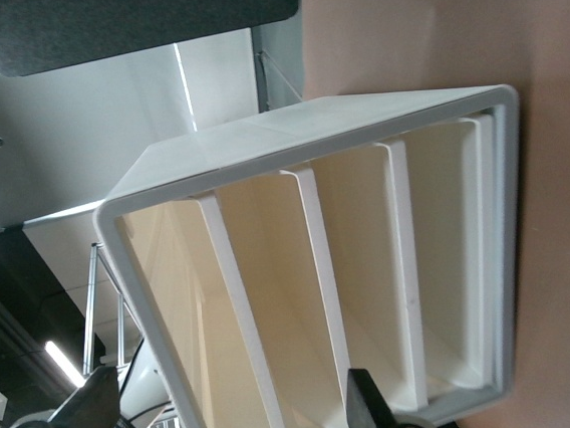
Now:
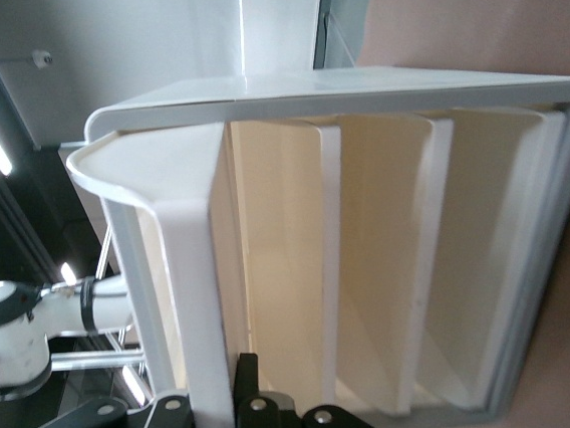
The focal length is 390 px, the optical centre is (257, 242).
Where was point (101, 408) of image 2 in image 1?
on the gripper
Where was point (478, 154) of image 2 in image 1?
[431, 161]
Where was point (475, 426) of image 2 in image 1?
[488, 403]
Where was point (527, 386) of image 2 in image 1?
[523, 354]
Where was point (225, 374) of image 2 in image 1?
moved
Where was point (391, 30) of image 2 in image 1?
[329, 64]
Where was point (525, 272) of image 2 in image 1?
[495, 253]
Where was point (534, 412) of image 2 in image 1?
[535, 376]
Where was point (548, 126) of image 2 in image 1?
[481, 128]
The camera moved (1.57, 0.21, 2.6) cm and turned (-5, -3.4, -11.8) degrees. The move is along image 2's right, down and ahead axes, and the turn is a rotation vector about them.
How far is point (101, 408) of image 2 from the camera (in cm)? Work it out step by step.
Match in image 1: it moves with the camera, so can't triangulate
Depth by eye ~ 11.4 cm
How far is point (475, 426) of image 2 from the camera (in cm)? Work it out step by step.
Match in image 1: (488, 403)
Lens distortion: small
Corrected for the turn = (488, 403) rotated by (5, 3.4, 11.8) degrees = (476, 415)
Parallax in y = 415 - 426 = -11 px
Pixels from centre = 415 - 242 = 173 px
Depth = (focal length * move down - pixels from centre * move ahead) / parallax = (390 * 0.21 - 173 * 2.6) / (-11) = (81.9 - 449.8) / (-11) = -367.9 / (-11) = 33.4 cm
